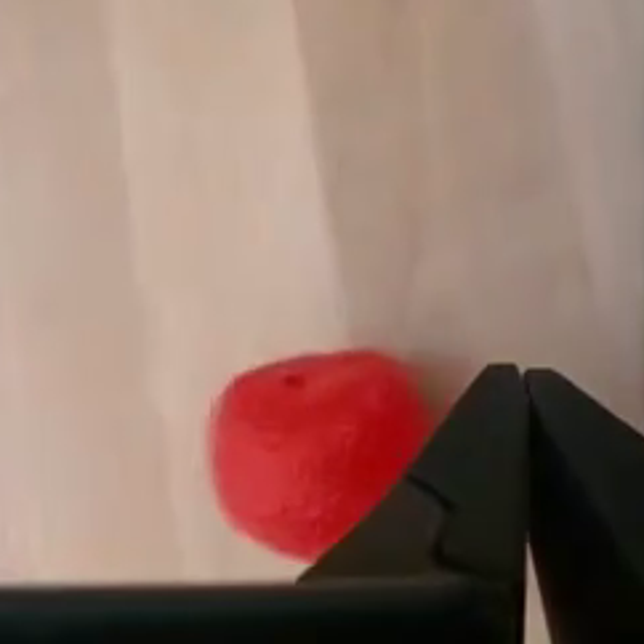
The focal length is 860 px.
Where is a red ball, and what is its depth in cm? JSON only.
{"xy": [318, 432], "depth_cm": 13.6}
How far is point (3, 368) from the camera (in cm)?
19.6
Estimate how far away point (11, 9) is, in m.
0.21
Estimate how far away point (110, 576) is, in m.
0.18
